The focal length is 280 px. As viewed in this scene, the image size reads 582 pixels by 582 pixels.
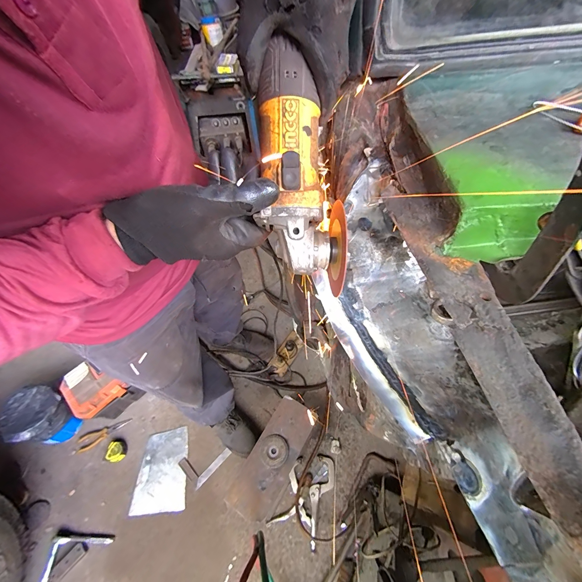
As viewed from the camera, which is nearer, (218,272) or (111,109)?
(111,109)

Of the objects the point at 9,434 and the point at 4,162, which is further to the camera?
the point at 9,434

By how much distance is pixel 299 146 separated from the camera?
0.870 ft

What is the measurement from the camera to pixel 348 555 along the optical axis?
0.875 meters

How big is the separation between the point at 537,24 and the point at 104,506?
1527mm

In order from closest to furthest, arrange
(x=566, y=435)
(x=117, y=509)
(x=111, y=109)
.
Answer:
(x=566, y=435) → (x=111, y=109) → (x=117, y=509)

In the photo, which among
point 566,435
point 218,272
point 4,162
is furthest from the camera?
point 218,272

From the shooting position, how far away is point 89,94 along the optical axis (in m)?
0.198

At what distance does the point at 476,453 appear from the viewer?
0.642 feet

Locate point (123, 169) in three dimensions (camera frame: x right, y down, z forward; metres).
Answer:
(-0.143, -0.103, 0.242)

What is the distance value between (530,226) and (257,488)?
867 mm

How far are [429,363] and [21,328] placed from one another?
37.6 centimetres

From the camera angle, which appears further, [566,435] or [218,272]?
[218,272]

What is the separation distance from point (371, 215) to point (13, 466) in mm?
1649

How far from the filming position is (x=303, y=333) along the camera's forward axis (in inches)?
25.55

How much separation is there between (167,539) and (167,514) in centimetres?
6.6

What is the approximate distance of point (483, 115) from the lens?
0.247 m

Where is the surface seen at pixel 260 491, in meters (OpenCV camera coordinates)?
(-0.082, 0.549, 0.777)

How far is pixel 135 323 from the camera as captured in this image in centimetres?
49.1

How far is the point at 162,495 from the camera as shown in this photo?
1002 mm

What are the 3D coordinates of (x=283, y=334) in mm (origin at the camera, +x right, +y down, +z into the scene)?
(-34, 201, 1314)

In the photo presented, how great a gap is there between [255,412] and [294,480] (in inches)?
10.88

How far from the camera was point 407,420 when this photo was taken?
22.0 centimetres
